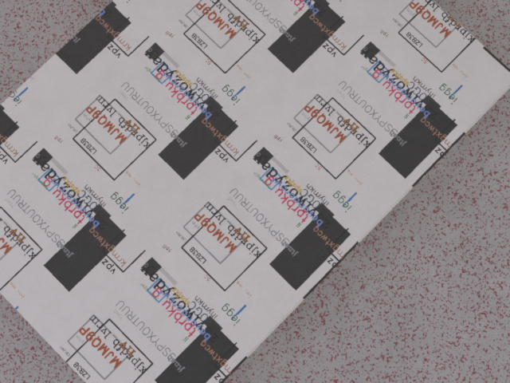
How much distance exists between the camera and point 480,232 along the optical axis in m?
0.397

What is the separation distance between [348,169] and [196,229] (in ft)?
0.234

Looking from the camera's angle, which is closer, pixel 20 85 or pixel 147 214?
pixel 147 214

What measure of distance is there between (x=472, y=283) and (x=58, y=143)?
0.633 feet

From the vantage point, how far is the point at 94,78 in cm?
39.4

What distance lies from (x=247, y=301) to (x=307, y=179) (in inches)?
2.33

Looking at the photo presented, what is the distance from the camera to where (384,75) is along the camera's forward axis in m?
0.395

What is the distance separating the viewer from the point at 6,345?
1.273ft

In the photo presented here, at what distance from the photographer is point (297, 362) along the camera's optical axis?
38.7 cm

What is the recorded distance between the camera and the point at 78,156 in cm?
38.8

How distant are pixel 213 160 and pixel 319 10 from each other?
84 millimetres

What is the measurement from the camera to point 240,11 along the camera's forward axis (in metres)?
0.400

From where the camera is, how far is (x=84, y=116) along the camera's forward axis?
1.283ft

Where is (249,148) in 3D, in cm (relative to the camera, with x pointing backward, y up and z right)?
(-38.8, 1.9, -0.2)

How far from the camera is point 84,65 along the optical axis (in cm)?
39.5

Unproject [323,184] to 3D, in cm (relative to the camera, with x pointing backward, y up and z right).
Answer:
(-38.5, 0.3, 3.0)

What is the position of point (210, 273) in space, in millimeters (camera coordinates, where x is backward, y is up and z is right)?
(-378, -35, -19)

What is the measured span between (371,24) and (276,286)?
4.94 inches
